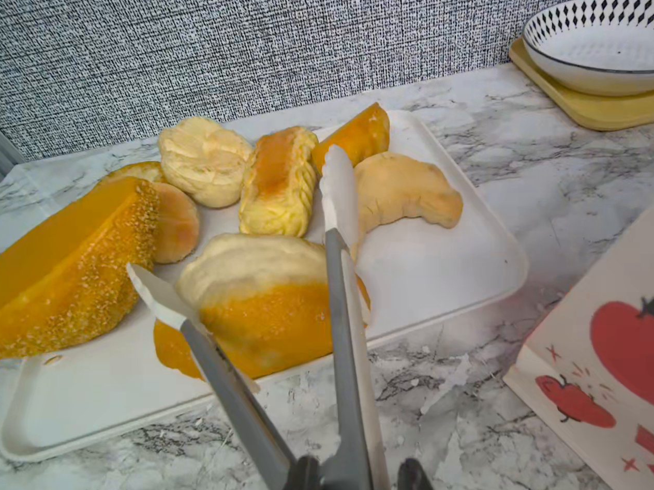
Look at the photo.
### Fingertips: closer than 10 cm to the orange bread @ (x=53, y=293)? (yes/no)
No.

